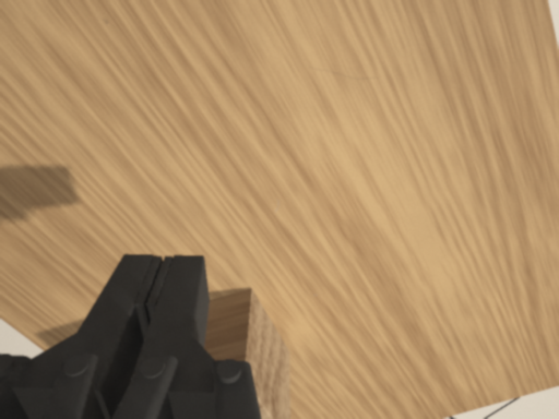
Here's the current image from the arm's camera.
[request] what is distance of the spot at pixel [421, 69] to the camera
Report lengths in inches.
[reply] Looks like 6.1 in.
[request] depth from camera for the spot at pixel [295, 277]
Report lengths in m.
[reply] 0.210 m.
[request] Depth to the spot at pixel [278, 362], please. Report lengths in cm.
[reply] I'd estimate 21.6 cm.
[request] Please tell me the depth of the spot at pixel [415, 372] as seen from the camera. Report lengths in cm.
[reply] 24.9 cm or so.
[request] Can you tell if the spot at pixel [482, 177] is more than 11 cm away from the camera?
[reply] Yes
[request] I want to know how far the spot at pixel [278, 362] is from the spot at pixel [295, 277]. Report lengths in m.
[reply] roughly 0.044 m
